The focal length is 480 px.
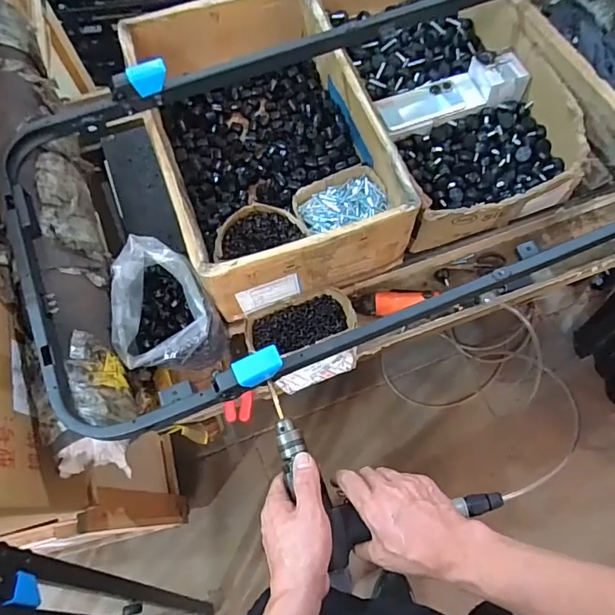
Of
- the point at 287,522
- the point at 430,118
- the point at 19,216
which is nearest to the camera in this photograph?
the point at 287,522

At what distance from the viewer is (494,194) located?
2.924 ft

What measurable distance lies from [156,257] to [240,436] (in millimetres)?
849

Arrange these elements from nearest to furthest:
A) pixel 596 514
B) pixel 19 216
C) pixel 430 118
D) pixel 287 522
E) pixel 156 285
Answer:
1. pixel 287 522
2. pixel 19 216
3. pixel 156 285
4. pixel 430 118
5. pixel 596 514

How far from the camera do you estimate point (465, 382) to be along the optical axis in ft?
4.852

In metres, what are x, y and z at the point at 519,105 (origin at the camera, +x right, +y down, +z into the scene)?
(0.417, -0.396, 0.939)

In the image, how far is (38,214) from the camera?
2.334 feet

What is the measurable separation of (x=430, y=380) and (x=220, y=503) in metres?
0.729

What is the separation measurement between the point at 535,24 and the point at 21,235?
3.024ft

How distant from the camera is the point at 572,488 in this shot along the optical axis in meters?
1.433

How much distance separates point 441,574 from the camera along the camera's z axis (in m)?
0.446

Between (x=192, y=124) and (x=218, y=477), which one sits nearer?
(x=192, y=124)

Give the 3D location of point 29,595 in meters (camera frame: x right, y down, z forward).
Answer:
(-0.327, 0.341, 0.573)

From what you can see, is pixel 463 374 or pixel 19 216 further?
pixel 463 374

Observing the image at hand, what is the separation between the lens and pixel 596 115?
2.772 ft

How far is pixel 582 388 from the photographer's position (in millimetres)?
1485

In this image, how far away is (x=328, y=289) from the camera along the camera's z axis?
83.5cm

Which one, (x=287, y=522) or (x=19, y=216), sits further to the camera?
(x=19, y=216)

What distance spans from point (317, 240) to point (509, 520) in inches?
49.84

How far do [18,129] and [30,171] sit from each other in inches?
3.39

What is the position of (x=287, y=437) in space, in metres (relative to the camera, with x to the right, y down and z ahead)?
(-0.023, 0.151, 0.550)

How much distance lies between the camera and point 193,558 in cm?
130.0

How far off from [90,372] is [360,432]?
942 mm
